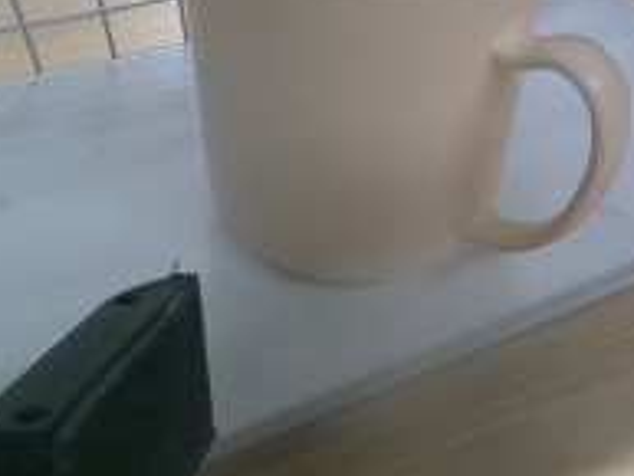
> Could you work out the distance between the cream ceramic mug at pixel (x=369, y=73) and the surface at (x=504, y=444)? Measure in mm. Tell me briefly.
104 mm or so.
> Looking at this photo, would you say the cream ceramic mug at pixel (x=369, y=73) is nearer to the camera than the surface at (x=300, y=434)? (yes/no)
Yes
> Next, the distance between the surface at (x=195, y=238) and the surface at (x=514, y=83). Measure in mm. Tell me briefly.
100 mm or so.
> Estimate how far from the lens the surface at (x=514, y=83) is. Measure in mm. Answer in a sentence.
The depth is 158 mm.
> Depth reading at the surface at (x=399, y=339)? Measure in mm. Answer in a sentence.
The surface at (x=399, y=339) sits about 186 mm away.
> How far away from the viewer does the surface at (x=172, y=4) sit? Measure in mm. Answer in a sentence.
The camera is 300 mm from the surface at (x=172, y=4).
